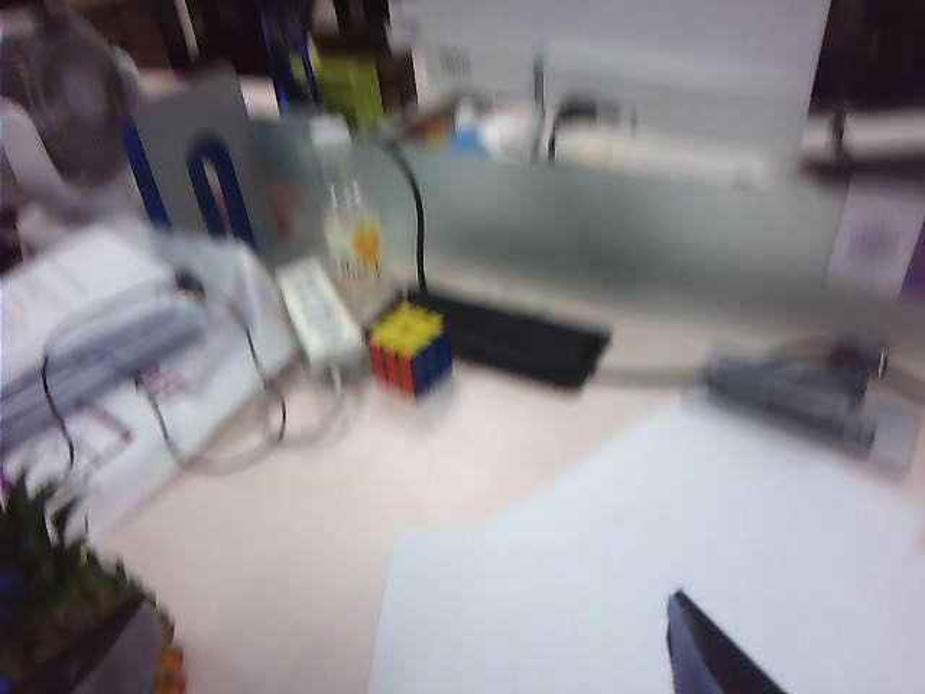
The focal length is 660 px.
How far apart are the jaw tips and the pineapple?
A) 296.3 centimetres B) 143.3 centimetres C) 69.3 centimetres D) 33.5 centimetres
D
